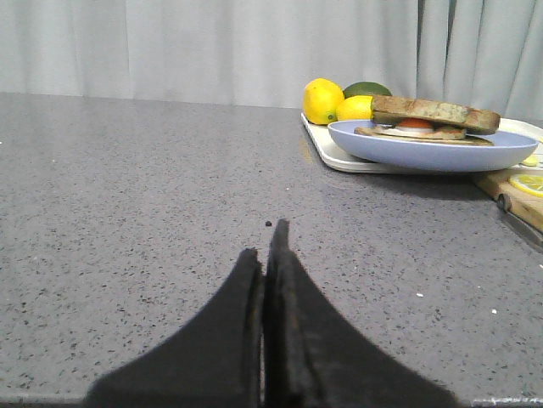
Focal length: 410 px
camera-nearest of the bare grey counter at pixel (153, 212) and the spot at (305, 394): The spot at (305, 394).
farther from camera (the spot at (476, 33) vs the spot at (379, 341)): The spot at (476, 33).
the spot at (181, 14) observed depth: 0.705 meters.
